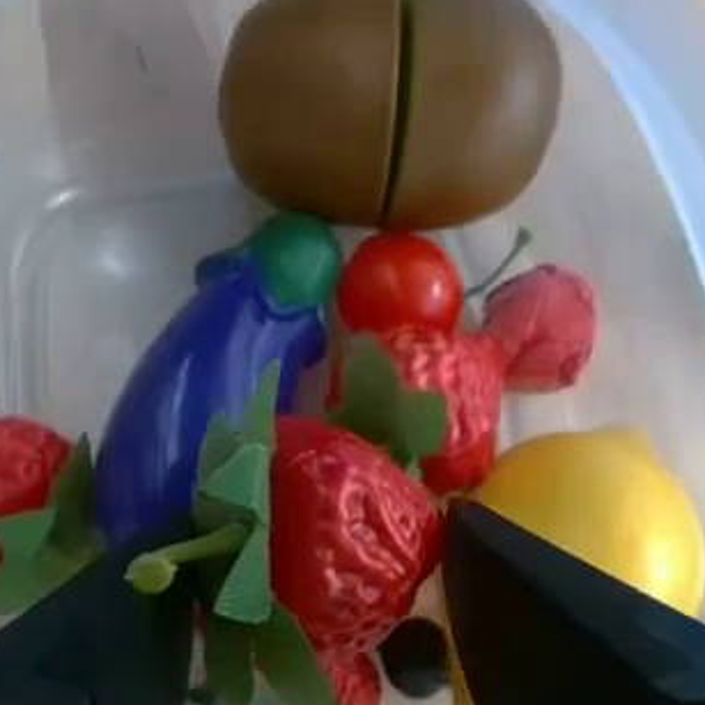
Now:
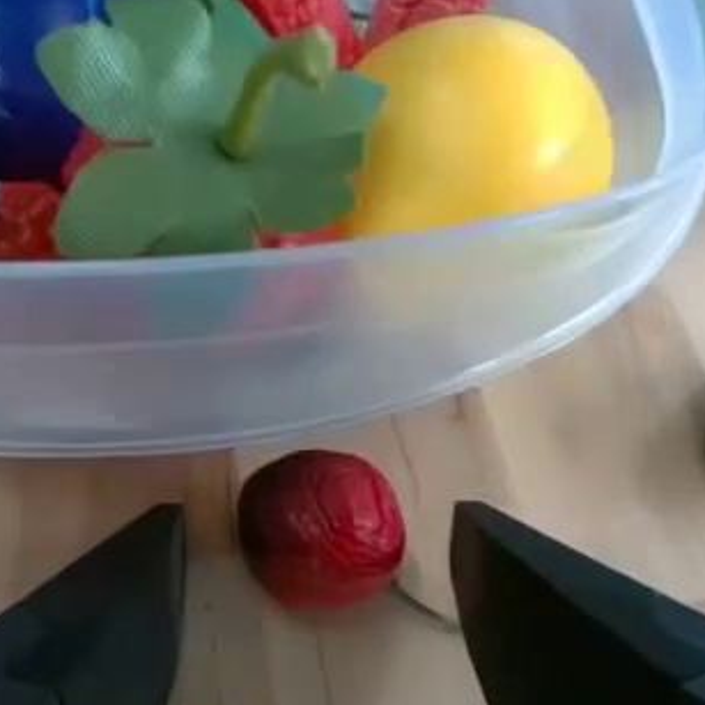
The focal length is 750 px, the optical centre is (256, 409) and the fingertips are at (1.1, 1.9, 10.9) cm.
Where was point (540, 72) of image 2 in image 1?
[651, 512]
